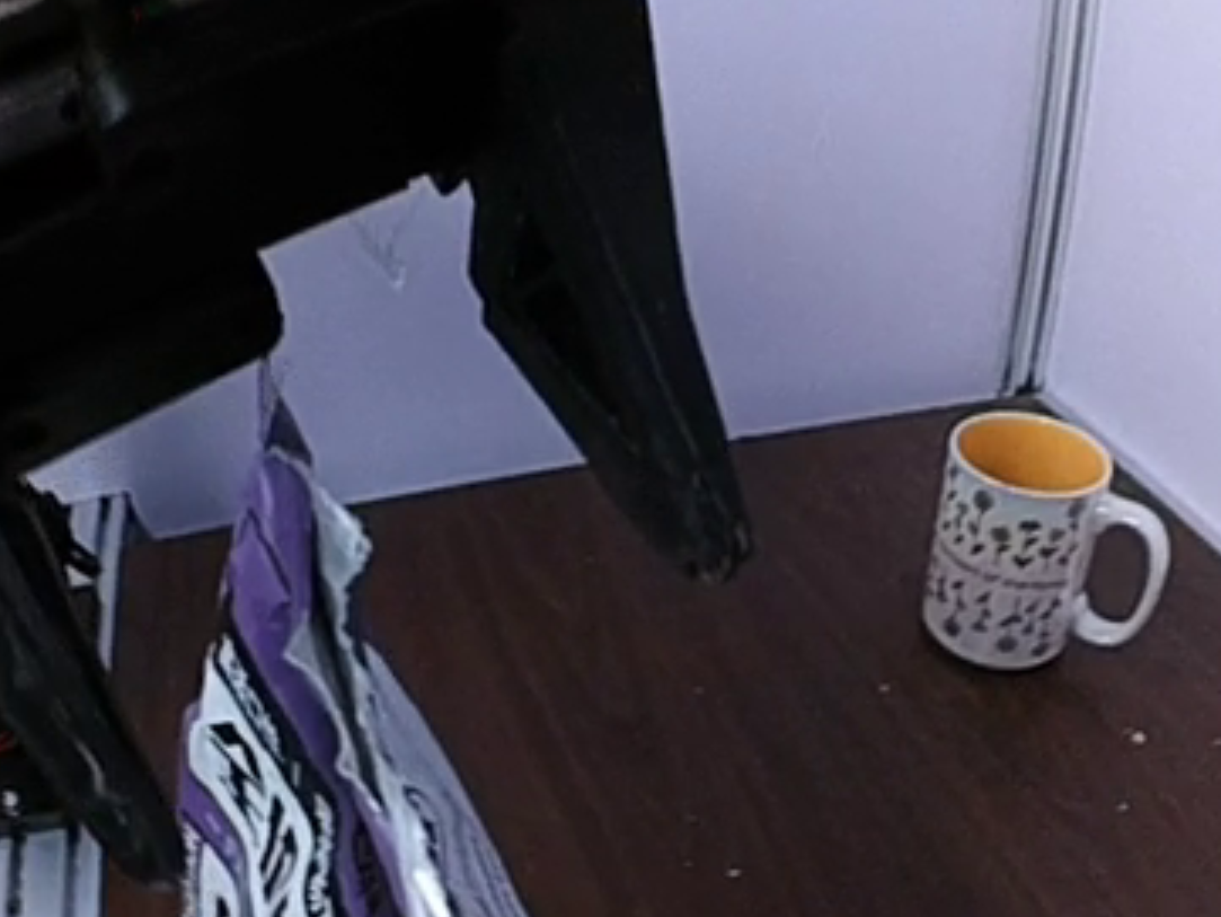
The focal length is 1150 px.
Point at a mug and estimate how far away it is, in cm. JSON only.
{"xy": [1023, 509], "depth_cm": 55.2}
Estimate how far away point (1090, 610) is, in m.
0.665
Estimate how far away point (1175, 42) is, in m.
0.693
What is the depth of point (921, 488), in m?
0.772
